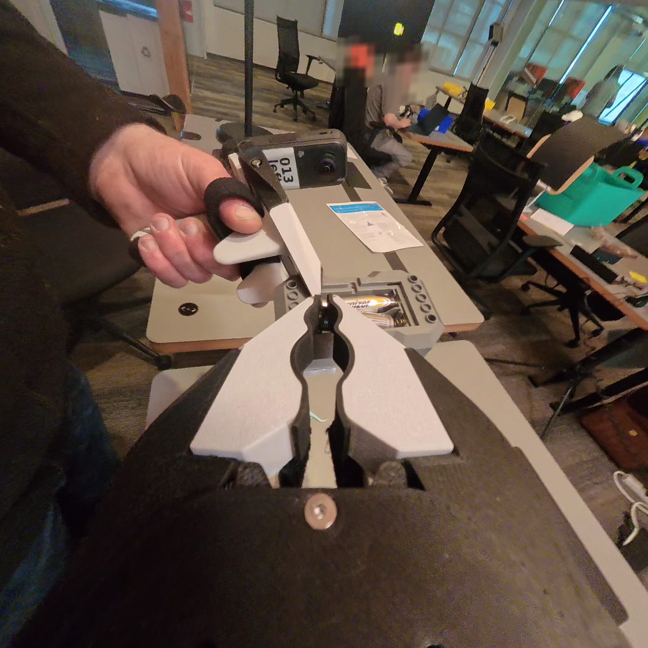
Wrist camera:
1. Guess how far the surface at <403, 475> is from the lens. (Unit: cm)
Close to 5.8 centimeters.
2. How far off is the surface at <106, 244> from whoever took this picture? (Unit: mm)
977 millimeters or so.
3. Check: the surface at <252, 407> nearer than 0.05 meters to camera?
No.
